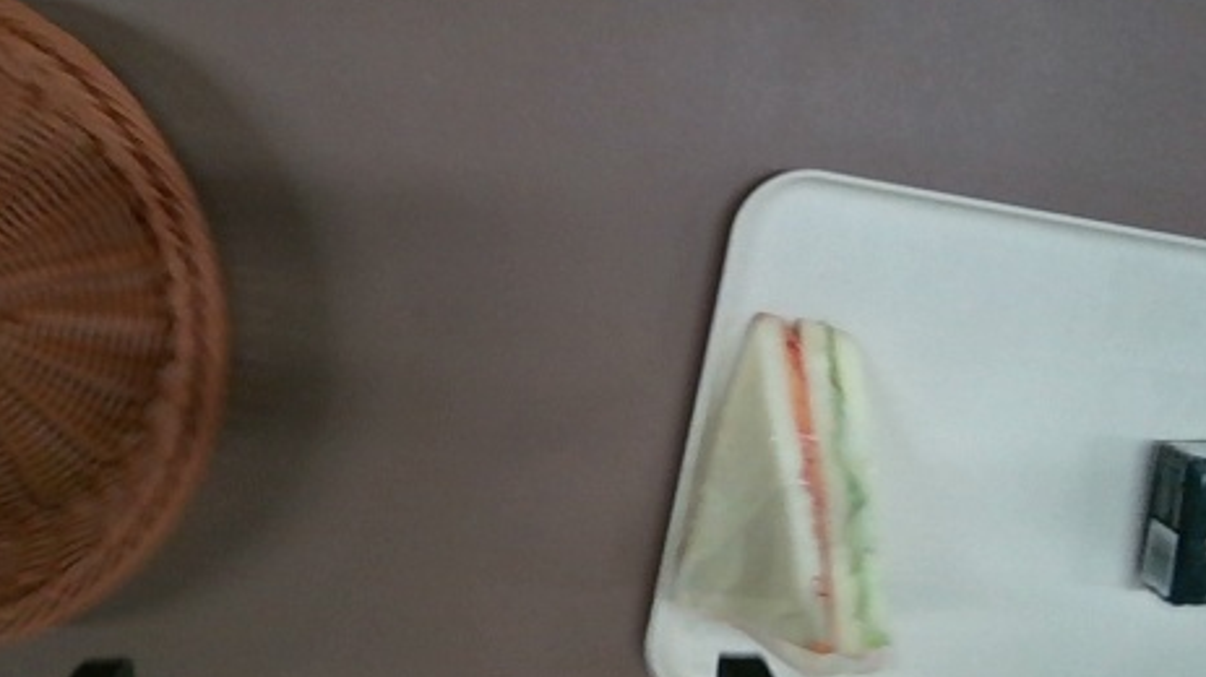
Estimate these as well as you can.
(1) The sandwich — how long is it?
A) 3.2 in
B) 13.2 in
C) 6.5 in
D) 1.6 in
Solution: C
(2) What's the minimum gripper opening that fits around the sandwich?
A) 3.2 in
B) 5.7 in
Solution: A
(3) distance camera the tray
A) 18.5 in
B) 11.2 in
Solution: A
